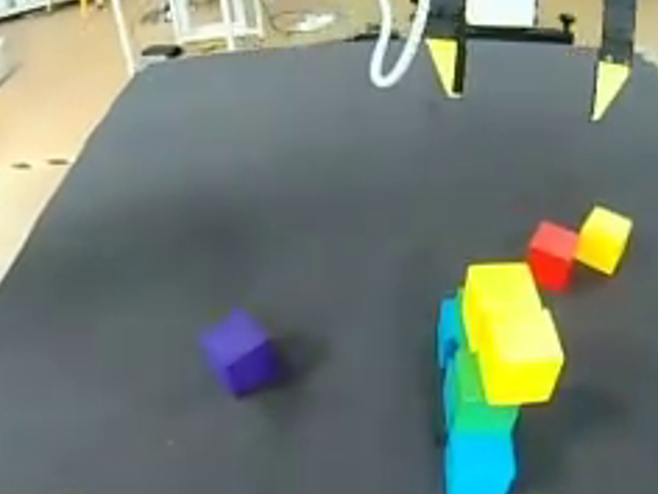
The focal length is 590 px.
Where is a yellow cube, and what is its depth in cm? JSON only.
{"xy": [522, 350], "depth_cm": 23.5}
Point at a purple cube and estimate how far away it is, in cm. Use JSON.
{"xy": [243, 358], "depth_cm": 32.6}
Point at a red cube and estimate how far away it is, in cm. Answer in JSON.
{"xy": [553, 241], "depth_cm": 37.2}
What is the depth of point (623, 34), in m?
0.285
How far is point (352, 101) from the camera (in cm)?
58.3
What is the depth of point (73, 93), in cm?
252.6
